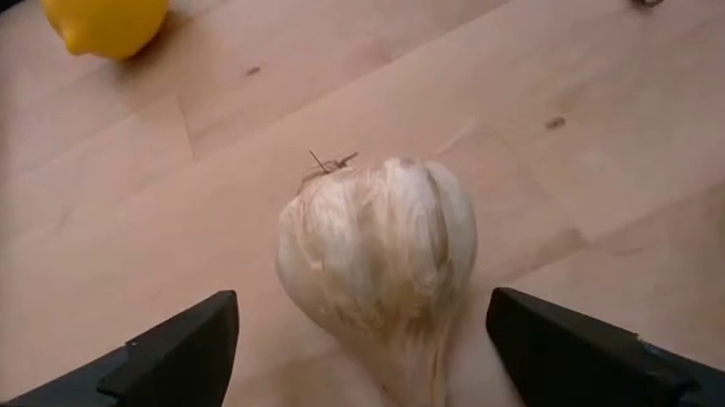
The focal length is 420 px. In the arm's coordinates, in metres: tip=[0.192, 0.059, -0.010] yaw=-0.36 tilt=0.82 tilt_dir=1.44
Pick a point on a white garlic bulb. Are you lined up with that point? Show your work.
White garlic bulb: pixel (376, 252)
Going straight down, the gripper lands at: (362, 311)
Error right in the image ≈ 0.007 m
Error up in the image ≈ 0.003 m
Image right, in the arm's axes = (cos(yaw), sin(yaw)) = (cos(-0.36), sin(-0.36)) = (0.936, -0.352)
Image up, in the arm's axes = (-sin(yaw), cos(yaw)) = (0.352, 0.936)
Move = error right * image right + error up * image up = 0.007 * (0.936, -0.352) + 0.003 * (0.352, 0.936) = (0.008, 0.000) m
Goal = tip + move = (0.192, 0.059) + (0.008, 0.000) = (0.200, 0.059) m
Distance to move = sqrt(0.008^2 + 0.000^2) = 0.008 m
Lined up (within 0.02 m)? 0.008 < 0.02, so yes
